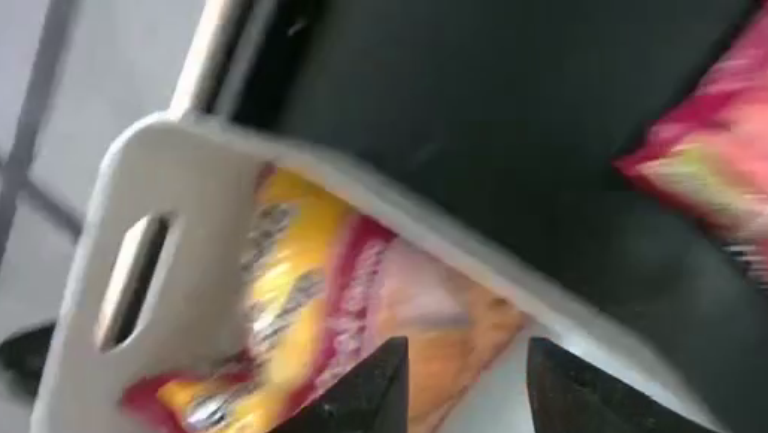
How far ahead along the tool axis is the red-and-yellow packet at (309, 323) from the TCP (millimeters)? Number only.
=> 45
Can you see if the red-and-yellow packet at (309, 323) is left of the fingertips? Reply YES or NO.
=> YES.
